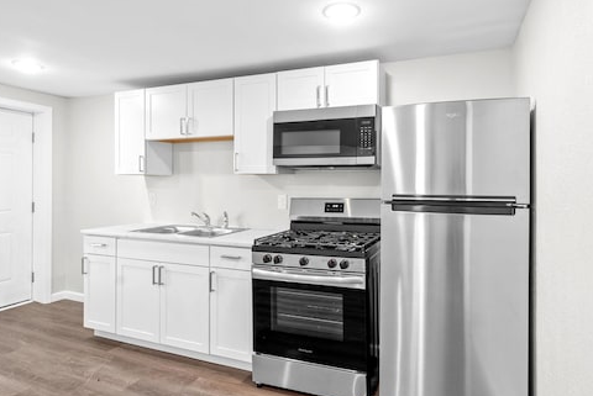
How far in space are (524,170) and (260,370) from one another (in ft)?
6.88

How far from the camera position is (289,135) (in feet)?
9.89

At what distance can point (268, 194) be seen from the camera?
360 cm

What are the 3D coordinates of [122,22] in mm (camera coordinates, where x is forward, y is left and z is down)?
(2458, 1091, -1111)

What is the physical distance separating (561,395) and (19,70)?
454 centimetres

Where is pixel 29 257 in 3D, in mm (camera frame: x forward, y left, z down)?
(4651, 3058, 672)

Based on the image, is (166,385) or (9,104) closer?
(166,385)

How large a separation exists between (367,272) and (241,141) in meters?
1.58

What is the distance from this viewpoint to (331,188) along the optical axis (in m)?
3.30

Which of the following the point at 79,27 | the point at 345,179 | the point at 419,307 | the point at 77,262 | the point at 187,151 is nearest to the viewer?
the point at 419,307

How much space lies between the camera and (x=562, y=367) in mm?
1474

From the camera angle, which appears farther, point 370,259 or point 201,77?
point 201,77

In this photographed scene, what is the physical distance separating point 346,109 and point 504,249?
1435 mm

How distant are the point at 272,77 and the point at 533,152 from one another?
201cm

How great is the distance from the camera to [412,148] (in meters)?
2.16

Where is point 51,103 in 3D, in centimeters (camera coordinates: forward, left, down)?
(459, 282, -111)

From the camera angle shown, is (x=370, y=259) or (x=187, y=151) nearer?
(x=370, y=259)

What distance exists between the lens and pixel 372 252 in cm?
257

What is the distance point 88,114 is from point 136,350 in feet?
9.25

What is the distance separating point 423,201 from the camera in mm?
2134

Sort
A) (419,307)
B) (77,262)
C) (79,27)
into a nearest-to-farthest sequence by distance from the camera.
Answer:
1. (419,307)
2. (79,27)
3. (77,262)

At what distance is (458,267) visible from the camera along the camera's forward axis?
2.03m

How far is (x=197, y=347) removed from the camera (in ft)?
10.2
